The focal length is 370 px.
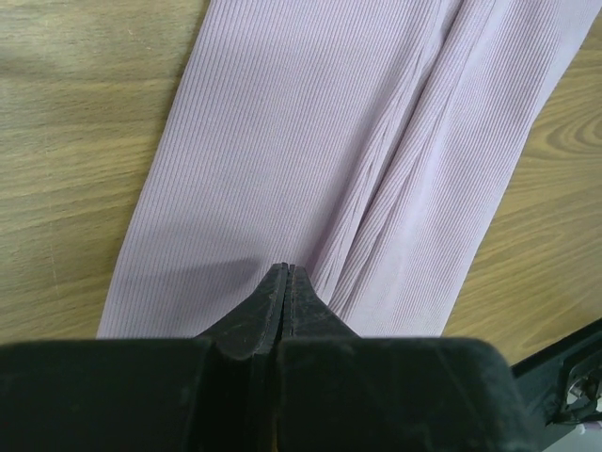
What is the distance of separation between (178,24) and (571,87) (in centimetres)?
23.2

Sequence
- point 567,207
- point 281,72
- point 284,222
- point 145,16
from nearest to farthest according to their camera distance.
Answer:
point 145,16, point 281,72, point 284,222, point 567,207

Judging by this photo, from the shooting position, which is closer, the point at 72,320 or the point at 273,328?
the point at 273,328

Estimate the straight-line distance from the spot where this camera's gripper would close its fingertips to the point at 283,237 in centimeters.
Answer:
1.9

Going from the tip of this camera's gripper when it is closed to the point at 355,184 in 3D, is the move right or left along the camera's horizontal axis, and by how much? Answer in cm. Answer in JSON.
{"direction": "right", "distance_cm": 2.9}

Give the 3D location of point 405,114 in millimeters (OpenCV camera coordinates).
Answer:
(47, -53, 168)

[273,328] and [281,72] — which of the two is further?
[281,72]

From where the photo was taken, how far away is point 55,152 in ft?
0.391

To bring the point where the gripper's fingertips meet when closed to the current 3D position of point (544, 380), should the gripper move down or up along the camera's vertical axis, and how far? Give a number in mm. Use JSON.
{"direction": "down", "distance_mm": 125}

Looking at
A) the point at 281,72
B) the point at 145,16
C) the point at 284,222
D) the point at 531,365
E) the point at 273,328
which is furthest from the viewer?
the point at 531,365

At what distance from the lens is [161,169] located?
13.3 centimetres

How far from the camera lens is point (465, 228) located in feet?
0.650

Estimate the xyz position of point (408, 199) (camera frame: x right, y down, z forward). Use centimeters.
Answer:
(5.1, -1.5, 17.7)

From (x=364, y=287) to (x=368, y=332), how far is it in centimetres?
3.0

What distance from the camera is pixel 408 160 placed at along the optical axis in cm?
17.1

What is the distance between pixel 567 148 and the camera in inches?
9.57

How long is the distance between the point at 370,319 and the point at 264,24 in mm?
144

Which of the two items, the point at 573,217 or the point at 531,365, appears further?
the point at 531,365

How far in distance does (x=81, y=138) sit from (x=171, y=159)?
1.14 inches

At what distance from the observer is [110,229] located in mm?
134

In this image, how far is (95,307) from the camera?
140 millimetres

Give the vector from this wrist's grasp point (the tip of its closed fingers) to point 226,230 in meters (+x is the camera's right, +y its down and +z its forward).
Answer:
(-0.026, -0.017, 0.001)

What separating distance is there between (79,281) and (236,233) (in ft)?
0.199

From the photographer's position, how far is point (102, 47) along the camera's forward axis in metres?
0.116

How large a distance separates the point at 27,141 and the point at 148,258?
5.4cm

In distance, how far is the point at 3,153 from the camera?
11.3cm

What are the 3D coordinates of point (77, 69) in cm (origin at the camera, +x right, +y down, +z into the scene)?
(-7.1, -5.1, 11.5)
